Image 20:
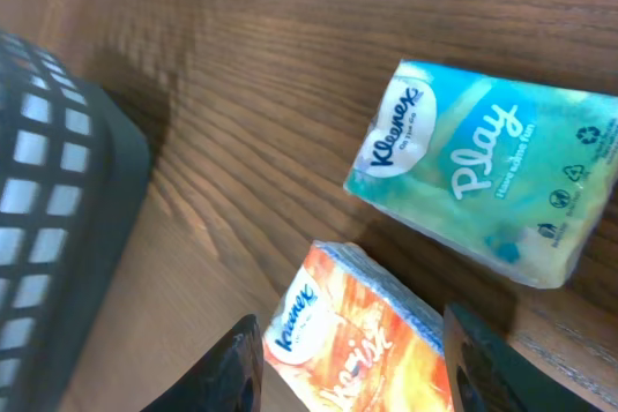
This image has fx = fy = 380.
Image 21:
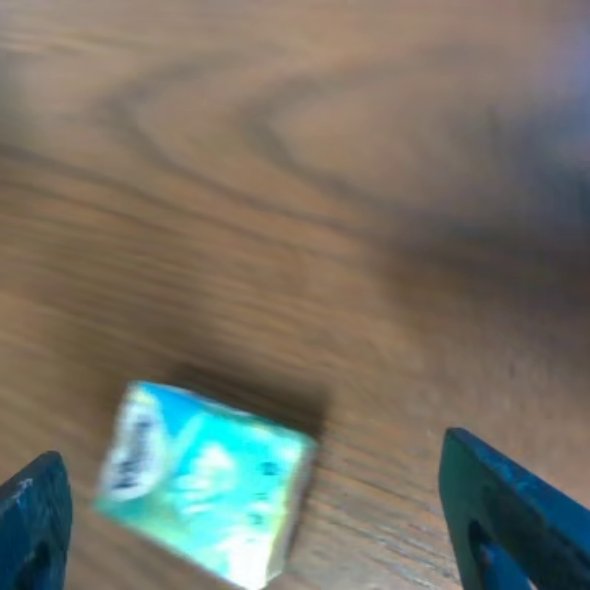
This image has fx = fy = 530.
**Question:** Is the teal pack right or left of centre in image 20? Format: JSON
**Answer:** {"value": "right"}

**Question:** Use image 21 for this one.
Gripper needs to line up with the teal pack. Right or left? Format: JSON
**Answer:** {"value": "left"}

